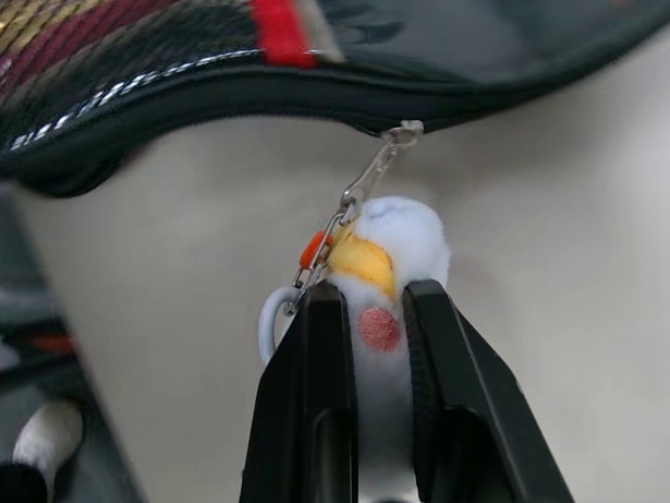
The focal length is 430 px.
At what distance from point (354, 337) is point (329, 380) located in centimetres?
1.5

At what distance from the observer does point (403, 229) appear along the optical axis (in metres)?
0.091

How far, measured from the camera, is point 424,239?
0.092m

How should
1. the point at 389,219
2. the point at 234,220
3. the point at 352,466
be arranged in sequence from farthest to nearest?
the point at 234,220, the point at 389,219, the point at 352,466

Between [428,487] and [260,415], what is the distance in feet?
0.090

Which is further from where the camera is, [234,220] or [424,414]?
[234,220]

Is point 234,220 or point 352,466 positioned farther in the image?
point 234,220

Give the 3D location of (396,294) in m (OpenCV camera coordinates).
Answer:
(0.012, 0.008, 0.083)

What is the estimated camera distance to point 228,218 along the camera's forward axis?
16.1 cm

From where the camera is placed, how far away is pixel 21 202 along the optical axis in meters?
0.166

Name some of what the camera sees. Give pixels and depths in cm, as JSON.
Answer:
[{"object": "small white plush charm", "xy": [397, 252], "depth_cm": 8.8}]

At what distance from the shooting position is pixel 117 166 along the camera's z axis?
163 mm

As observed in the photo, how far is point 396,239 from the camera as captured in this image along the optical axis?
0.089 m

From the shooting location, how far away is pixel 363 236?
0.299 ft

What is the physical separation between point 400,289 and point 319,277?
19 mm

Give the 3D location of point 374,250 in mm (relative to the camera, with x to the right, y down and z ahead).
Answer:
(8, 0, 88)

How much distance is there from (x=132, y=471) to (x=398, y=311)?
146 millimetres

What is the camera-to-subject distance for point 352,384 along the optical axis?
0.201 feet
